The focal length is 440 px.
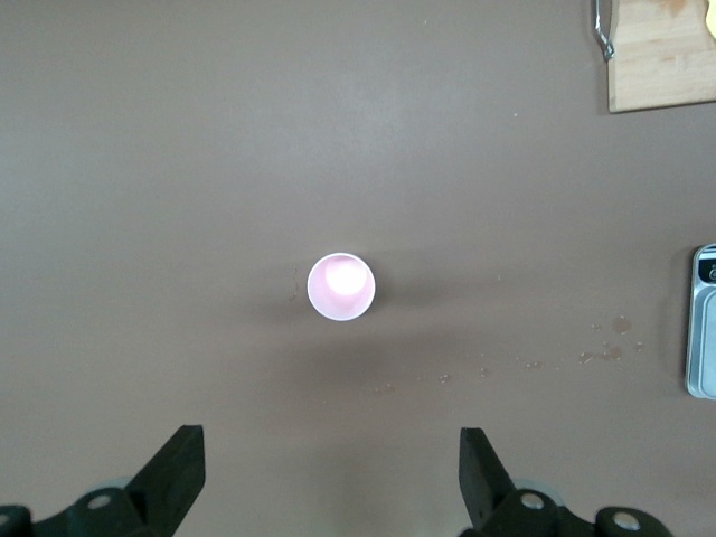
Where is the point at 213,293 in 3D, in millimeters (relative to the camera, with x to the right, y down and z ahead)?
(-196, 27, 572)

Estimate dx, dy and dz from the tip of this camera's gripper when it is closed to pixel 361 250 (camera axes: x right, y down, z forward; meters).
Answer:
(0.011, -0.092, 0.392)

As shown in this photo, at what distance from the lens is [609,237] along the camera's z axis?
1.791 ft

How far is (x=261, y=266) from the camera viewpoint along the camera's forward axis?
22.18 inches

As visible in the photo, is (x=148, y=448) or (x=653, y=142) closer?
(x=653, y=142)

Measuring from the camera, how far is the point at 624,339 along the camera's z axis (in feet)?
1.868

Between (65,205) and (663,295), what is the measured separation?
30.86 inches

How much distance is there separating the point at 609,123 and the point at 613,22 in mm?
111

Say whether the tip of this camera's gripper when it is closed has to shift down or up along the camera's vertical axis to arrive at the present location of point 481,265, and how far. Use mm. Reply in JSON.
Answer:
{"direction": "up", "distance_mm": 72}

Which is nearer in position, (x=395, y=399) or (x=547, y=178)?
(x=547, y=178)

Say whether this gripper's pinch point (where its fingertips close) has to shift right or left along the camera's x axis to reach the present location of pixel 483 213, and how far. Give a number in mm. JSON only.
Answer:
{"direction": "right", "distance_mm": 164}

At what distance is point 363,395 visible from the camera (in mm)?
592

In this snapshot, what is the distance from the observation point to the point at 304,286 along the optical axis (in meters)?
0.567

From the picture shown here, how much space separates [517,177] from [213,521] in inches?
25.38

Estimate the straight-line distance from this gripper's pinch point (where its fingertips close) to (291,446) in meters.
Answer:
0.489

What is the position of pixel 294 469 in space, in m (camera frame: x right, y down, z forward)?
(-0.095, 0.279, 0.615)

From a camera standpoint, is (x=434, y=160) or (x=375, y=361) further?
(x=375, y=361)

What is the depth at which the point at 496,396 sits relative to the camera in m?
0.588

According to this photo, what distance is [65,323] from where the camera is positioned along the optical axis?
0.585 meters

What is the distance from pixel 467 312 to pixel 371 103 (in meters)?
0.290

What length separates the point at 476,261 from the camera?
0.556 metres

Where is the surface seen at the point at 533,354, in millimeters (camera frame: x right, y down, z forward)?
(229, 108, 576)

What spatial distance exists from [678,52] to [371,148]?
1.211 feet

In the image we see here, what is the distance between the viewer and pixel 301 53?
0.515 metres

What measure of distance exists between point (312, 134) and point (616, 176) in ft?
1.244
